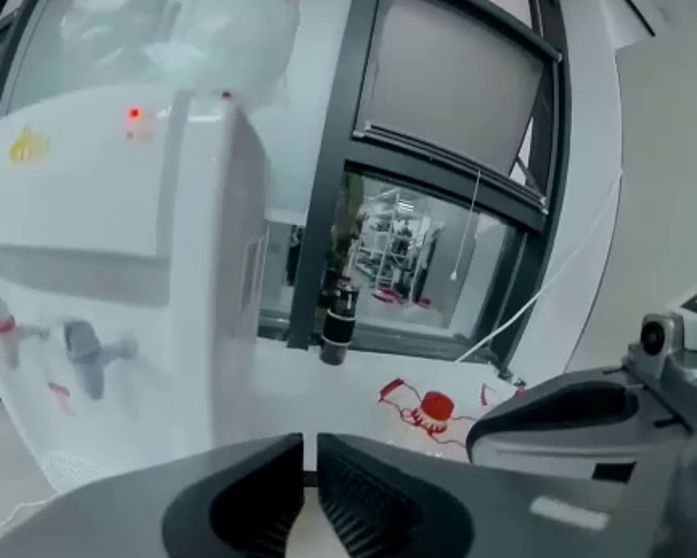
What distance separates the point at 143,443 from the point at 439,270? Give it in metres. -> 1.128 metres
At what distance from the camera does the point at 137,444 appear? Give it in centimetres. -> 16.6 centimetres
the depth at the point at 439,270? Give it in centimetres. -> 107.9 centimetres
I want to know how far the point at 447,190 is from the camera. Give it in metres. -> 0.829 metres
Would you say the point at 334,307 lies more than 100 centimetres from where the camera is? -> no
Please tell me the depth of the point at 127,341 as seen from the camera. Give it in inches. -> 5.8 inches
